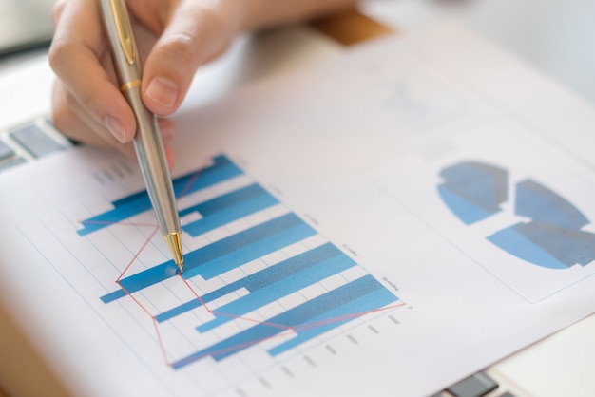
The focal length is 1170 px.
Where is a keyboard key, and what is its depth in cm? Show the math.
Location: (35, 141)
Endpoints: (10, 132), (63, 149)
Size in the image = √((63 − 10)² + (149 − 132)²) = 56 px
Real size ≈ 1.7 cm
Depth = focal length × real size / size in the image = 1170 × 1.7 / 56 = 35.5 cm
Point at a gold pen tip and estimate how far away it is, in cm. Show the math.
Location: (175, 248)
Endpoints: (171, 233), (182, 272)
Size in the image = √((182 − 171)² + (272 − 233)²) = 41 px
Real size ≈ 1.1 cm
Depth = focal length × real size / size in the image = 1170 × 1.1 / 41 = 31.4 cm
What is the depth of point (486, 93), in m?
0.389
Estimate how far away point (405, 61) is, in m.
0.406
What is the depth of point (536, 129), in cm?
37.0
